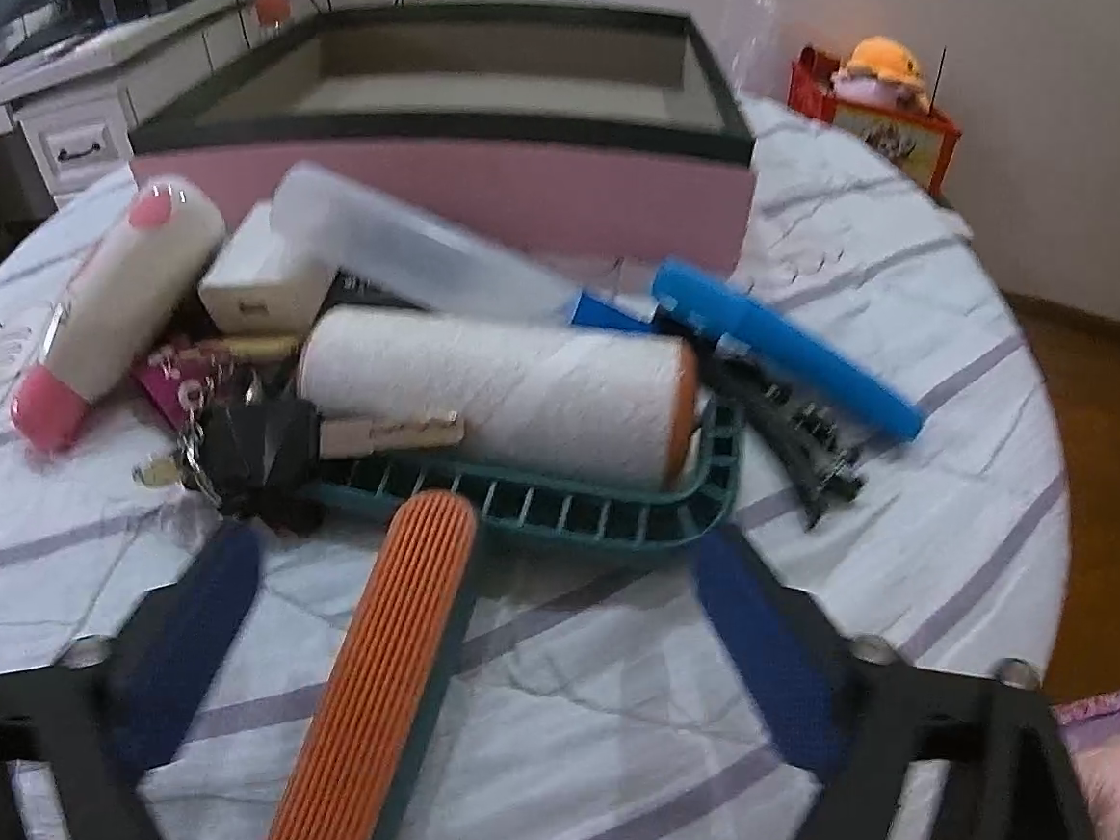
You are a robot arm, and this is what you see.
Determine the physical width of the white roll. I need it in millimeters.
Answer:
35 millimetres
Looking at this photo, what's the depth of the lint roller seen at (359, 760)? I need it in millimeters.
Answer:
89 millimetres
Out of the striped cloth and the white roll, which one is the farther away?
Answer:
The white roll
